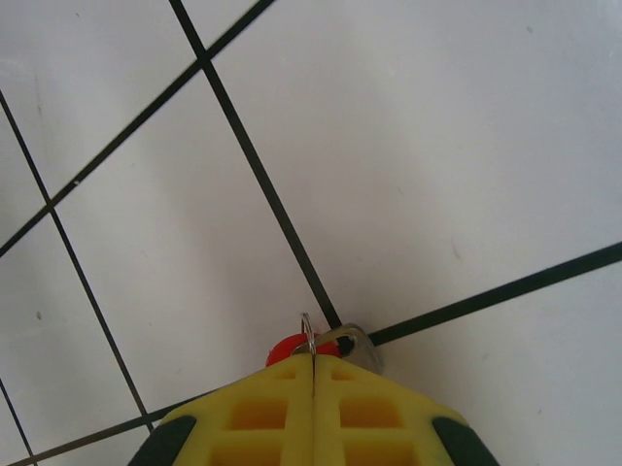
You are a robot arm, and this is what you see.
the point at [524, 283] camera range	9.1 cm
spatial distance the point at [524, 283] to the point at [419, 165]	3.8 cm
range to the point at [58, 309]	17.3 cm
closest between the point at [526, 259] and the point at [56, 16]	The point at [526, 259]
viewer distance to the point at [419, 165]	9.7 cm
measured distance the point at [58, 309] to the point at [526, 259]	18.6 cm
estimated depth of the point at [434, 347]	10.2 cm
